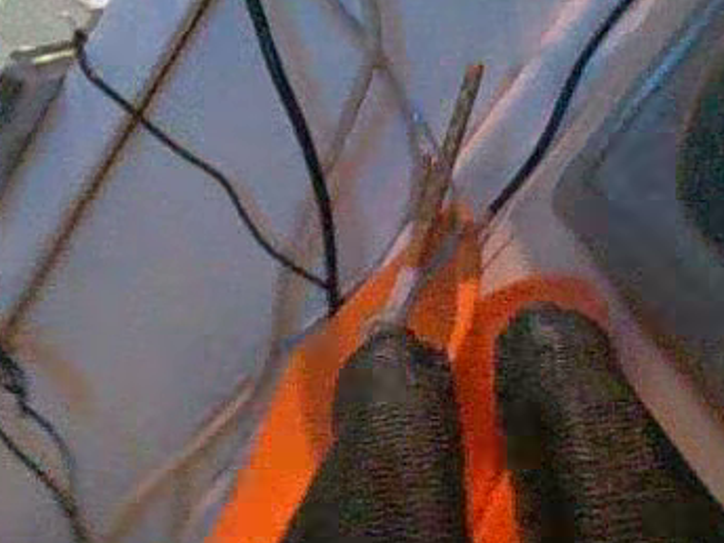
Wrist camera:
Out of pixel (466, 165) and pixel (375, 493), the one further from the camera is pixel (466, 165).
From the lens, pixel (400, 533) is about 65 millimetres away.
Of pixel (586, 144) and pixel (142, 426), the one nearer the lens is pixel (586, 144).
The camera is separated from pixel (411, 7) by 437 millimetres.
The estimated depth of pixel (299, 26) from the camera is 436 millimetres.
